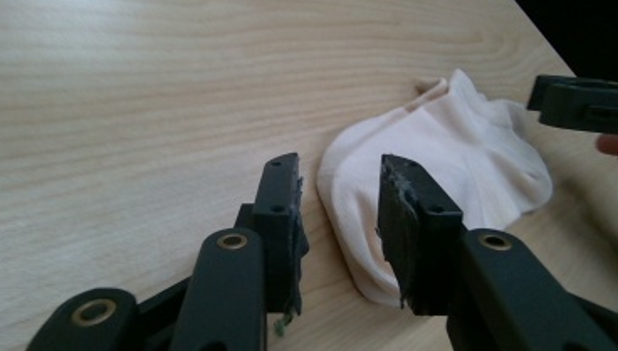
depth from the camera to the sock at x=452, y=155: 196 mm
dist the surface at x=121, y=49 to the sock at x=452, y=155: 163 mm
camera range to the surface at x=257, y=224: 75 mm
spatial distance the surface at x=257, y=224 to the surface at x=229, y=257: 11 mm
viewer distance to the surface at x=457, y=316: 76 mm
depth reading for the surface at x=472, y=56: 317 mm
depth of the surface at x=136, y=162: 116 mm
